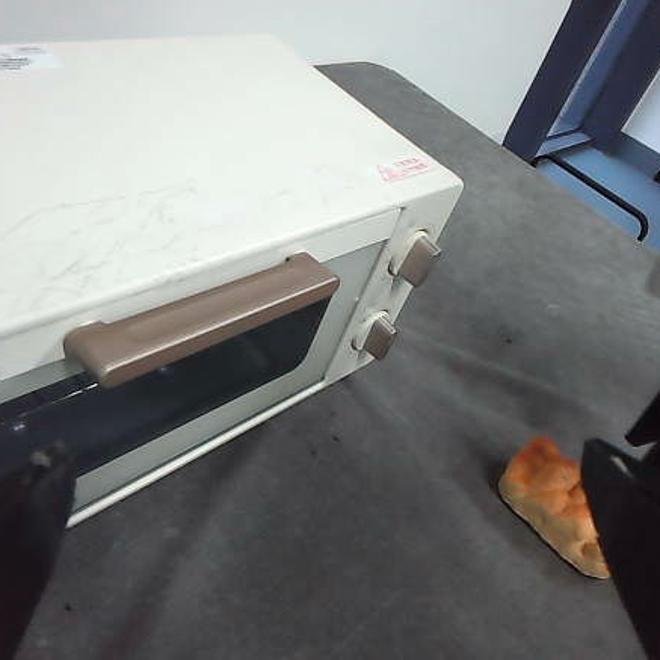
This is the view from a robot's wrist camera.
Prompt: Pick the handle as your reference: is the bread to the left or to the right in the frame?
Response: Right.

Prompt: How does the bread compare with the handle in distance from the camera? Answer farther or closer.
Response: Farther.

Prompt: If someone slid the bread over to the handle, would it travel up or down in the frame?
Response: Up.

